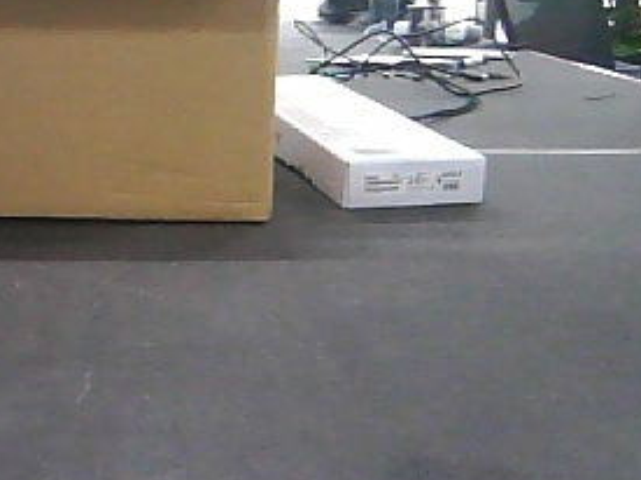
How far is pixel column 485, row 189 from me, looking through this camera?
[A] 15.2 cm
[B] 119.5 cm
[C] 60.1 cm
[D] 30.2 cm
[B] 119.5 cm
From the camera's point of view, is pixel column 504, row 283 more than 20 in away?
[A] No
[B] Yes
[B] Yes
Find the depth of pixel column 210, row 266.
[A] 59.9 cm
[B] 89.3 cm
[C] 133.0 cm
[B] 89.3 cm
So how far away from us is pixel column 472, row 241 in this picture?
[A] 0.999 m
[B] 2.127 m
[A] 0.999 m
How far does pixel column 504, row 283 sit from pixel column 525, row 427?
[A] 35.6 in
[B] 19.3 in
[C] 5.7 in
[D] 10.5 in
[D] 10.5 in
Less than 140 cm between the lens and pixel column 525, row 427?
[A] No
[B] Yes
[B] Yes
